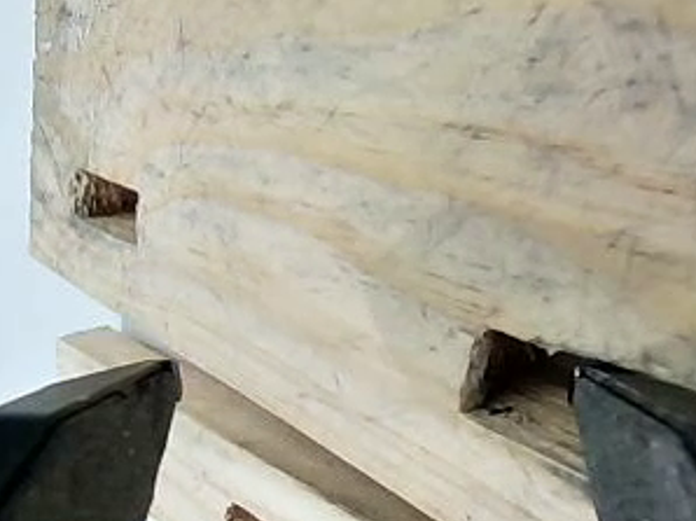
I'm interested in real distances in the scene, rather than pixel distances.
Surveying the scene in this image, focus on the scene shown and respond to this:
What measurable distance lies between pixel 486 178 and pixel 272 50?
0.052m

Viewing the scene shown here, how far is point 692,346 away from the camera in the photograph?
88 mm

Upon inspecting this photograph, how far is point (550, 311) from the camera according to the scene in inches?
3.58

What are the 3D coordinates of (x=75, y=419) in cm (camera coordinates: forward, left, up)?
(7.5, 2.8, -1.7)

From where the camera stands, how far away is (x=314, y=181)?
0.128m

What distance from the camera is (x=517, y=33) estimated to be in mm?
101

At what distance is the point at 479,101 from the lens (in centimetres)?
10.6

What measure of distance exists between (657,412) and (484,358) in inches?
1.36

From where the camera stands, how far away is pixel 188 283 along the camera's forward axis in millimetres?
157

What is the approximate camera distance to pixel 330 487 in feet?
0.424

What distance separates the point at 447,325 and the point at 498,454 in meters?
0.020

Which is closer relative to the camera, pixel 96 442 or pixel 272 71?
pixel 96 442

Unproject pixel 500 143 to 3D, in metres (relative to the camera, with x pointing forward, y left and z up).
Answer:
(0.105, -0.023, 0.017)

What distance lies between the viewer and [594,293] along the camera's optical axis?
0.092 meters

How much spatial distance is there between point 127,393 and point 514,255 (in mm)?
53

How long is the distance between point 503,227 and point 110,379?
56mm

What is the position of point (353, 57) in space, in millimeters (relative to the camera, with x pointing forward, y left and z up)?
(121, -1, 33)

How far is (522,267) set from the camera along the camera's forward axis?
95mm

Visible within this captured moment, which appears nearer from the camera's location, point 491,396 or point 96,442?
point 96,442
